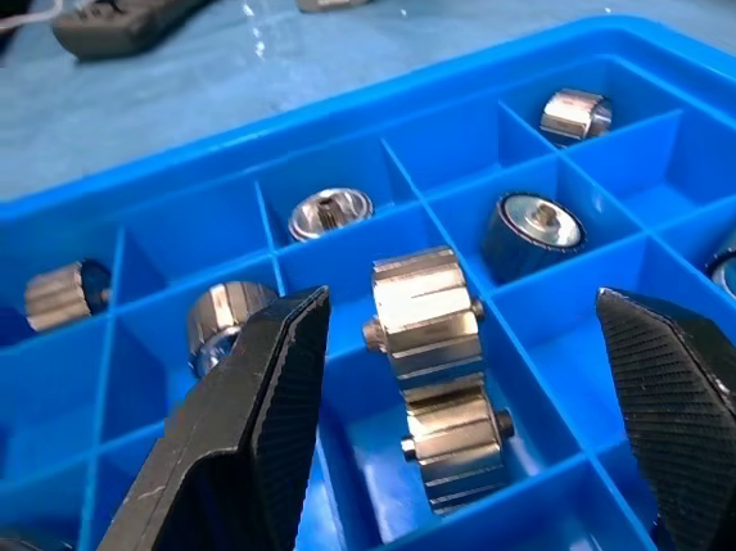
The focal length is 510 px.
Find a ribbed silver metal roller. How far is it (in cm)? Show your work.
Position in the image: (219, 316)
Edges: (190, 352), (250, 282)
Size in the image = √((250 − 190)² + (352 − 282)²) = 92 px
Actual size ≈ 2.8 cm
Distance = focal length × actual size / size in the image = 510 × 2.8 / 92 = 15.5 cm
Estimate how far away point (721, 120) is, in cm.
18.3
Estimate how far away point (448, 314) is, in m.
0.115
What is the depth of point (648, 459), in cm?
8.3
